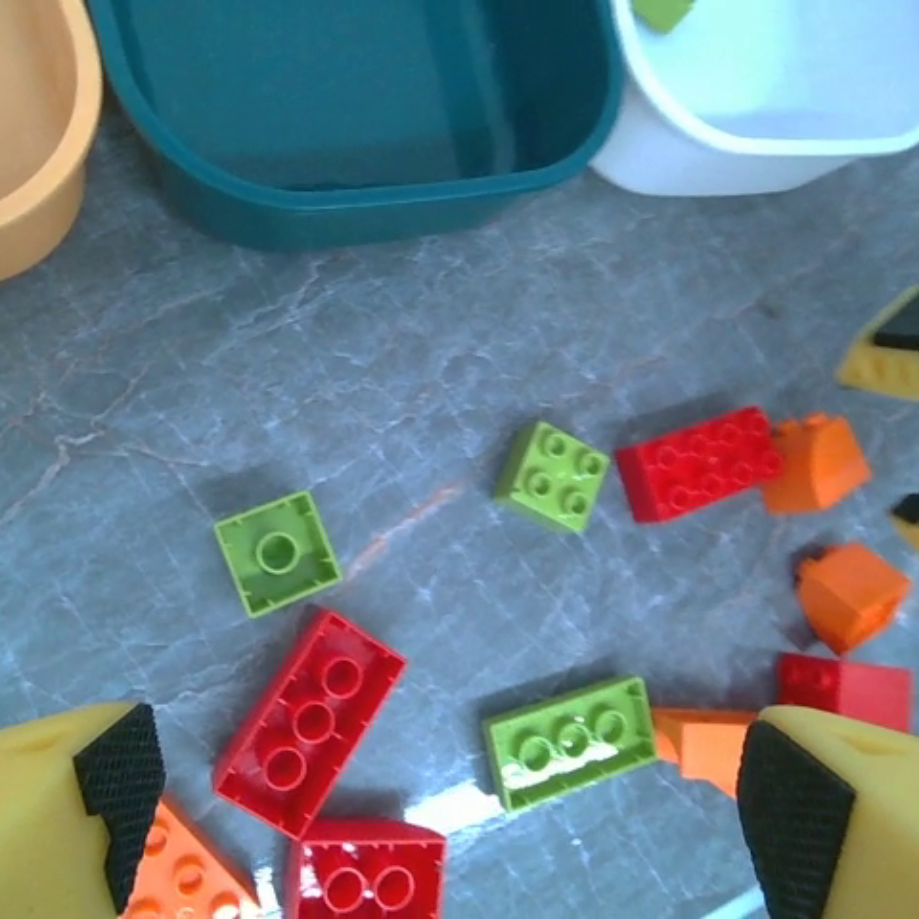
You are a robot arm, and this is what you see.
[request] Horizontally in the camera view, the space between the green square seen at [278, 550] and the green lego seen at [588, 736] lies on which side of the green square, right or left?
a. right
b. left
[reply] a
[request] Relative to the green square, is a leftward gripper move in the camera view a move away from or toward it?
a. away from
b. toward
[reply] b
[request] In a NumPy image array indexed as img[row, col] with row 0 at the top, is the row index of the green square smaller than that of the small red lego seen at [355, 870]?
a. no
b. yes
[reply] b
